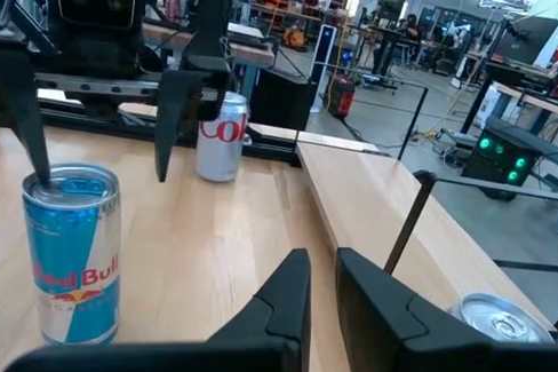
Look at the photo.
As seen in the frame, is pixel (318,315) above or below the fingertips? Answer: below
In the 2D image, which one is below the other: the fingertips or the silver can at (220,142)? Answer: the fingertips
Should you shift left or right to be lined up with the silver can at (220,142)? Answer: left
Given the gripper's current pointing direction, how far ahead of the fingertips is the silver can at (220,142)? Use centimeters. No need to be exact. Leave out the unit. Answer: 42
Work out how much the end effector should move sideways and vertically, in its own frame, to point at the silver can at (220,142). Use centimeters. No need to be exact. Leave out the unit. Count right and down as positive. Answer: [-10, 5]
